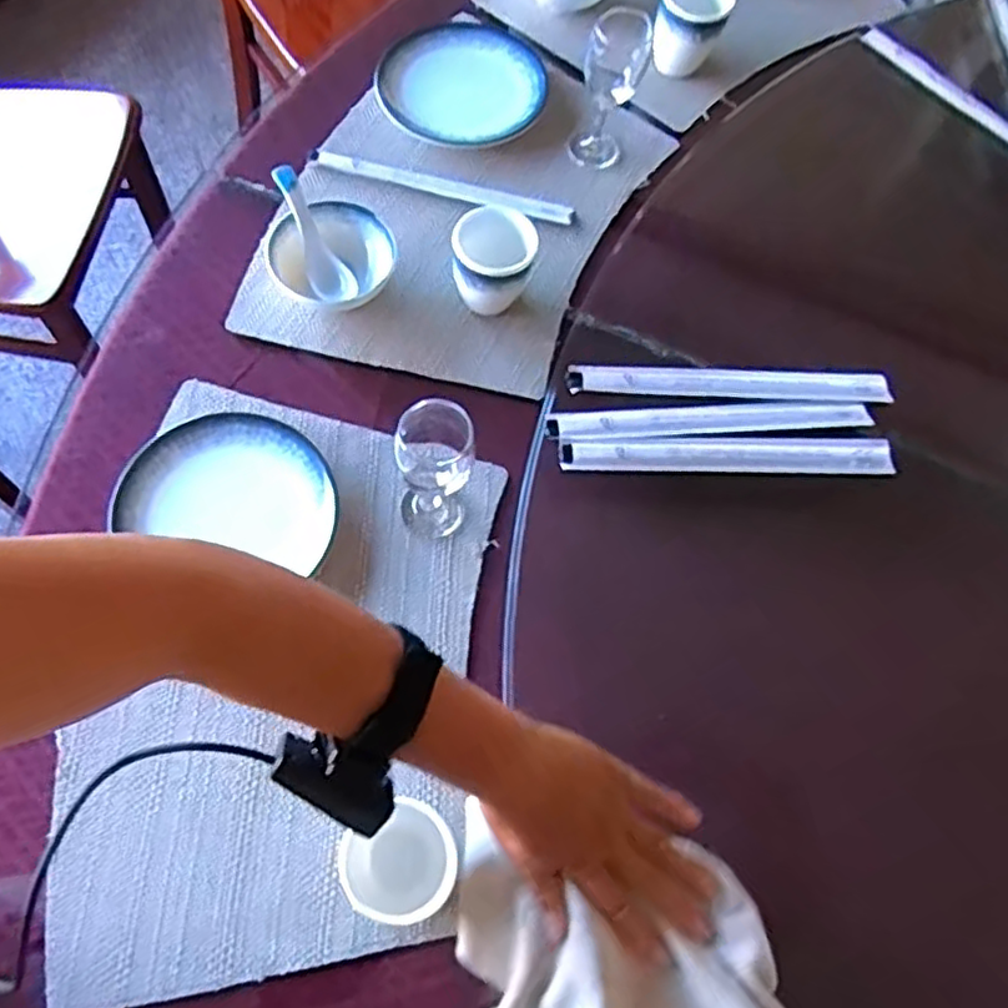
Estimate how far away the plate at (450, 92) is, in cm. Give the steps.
Edge pixels: (374, 84), (548, 84)
Physical size ≈ 18.5 cm
Size in pixels = 548 − 374 = 174 px
Focal length ≈ 790 px
Distance = focal length × physical size / size in pixels = 790 × 18.5 / 174 = 84.0 cm
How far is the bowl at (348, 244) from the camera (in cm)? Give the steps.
Edge pixels: (262, 253), (397, 253)
Physical size ≈ 12.3 cm
Size in pixels = 397 − 262 = 135 px
Distance = focal length × physical size / size in pixels = 790 × 12.3 / 135 = 72.0 cm
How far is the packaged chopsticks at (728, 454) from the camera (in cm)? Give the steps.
Edge pixels: (559, 456), (892, 456)
Physical size ≈ 27.0 cm
Size in pixels = 892 − 559 = 333 px
Distance = focal length × physical size / size in pixels = 790 × 27.0 / 333 = 64.1 cm
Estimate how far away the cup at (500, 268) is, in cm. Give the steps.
Edge pixels: (494, 206), (494, 316)
Physical size ≈ 9.8 cm
Size in pixels = 316 − 206 = 110 px
Distance = focal length × physical size / size in pixels = 790 × 9.8 / 110 = 70.4 cm
